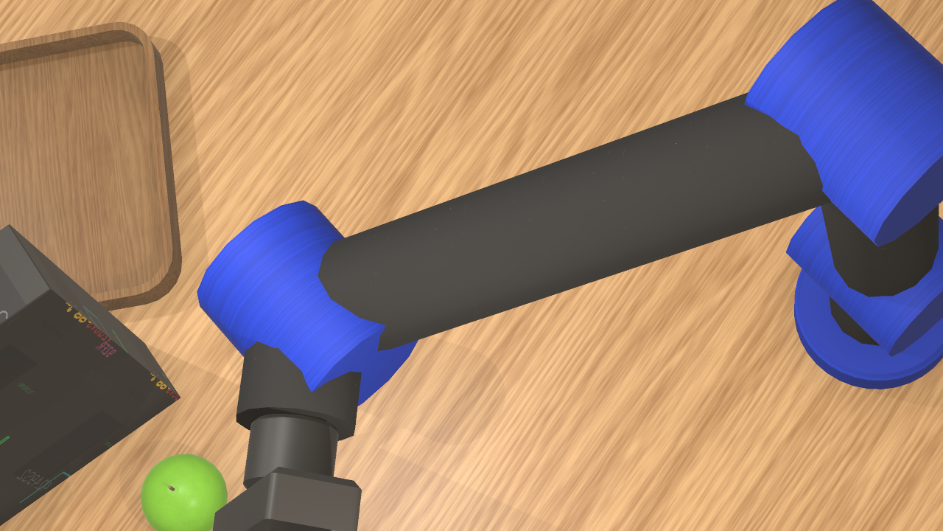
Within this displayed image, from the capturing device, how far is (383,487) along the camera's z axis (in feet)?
5.025

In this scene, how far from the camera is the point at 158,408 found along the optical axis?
156.5cm

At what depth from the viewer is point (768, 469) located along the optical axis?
4.902 ft

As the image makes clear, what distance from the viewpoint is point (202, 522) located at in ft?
4.915

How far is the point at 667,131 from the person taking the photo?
109.1cm

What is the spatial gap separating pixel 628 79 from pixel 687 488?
0.337 m

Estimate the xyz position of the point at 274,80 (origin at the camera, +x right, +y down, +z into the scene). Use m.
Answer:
(-0.163, -0.153, 1.647)

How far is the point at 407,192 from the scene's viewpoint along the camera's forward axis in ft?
5.252

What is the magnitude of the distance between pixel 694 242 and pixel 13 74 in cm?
78.7

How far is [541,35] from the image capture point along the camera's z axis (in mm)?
1625

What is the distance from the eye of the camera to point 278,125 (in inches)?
64.35

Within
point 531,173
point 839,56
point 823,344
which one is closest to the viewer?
point 839,56

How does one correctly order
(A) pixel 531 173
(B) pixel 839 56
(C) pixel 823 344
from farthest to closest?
1. (C) pixel 823 344
2. (A) pixel 531 173
3. (B) pixel 839 56

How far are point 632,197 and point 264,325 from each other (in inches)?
9.22

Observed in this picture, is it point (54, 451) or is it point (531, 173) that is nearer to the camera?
point (531, 173)

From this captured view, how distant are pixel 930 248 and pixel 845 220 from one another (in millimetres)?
135

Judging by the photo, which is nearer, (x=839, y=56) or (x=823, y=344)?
(x=839, y=56)

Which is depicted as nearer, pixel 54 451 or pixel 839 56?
pixel 839 56

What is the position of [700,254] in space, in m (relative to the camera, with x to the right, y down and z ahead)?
(0.178, -0.008, 1.551)

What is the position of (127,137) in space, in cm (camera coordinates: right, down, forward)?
(-28.5, -10.6, 164.7)

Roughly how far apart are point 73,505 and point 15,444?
0.124 m

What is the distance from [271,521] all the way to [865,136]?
1.249 feet

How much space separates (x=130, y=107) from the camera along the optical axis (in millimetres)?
1655
